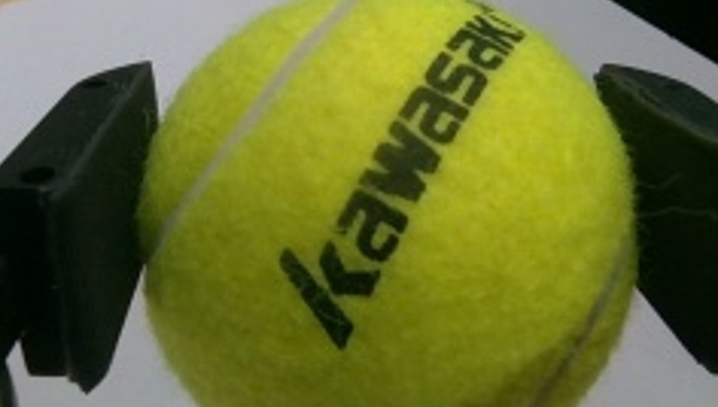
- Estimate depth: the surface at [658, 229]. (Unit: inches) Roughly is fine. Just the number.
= 4
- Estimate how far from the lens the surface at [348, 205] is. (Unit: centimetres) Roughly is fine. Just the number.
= 8
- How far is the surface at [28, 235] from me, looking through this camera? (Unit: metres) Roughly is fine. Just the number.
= 0.07
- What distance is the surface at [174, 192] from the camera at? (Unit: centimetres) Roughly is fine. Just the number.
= 9
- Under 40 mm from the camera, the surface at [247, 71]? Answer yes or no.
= No.
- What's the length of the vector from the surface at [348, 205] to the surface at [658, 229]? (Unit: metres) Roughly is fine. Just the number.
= 0.05
